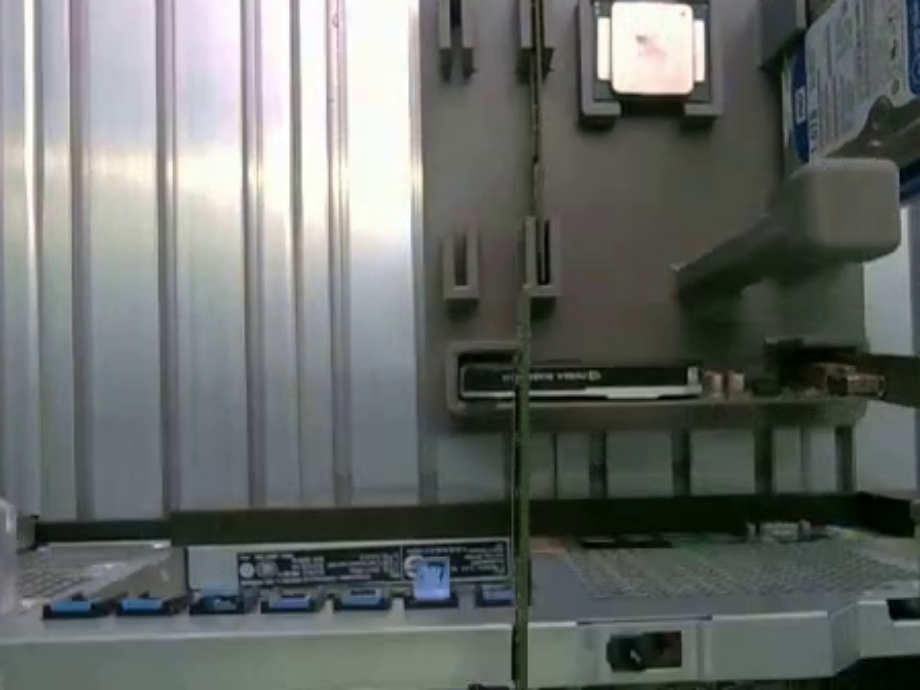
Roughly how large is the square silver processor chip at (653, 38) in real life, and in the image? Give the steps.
Physical size ≈ 4.3 cm
Edge pixels: (653, 3), (653, 95)
Size in pixels = 95 - 3 = 92 px
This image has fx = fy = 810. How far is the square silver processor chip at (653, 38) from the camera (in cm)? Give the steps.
Distance = focal length · physical size / size in pixels = 810 · 4.3 / 92 = 37.9 cm
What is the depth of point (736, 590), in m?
0.24
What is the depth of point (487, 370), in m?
0.30
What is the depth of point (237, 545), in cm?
35.8
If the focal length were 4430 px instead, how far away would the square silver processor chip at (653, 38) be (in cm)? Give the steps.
Distance = focal length · physical size / size in pixels = 4430 · 4.3 / 92 = 207.1 cm
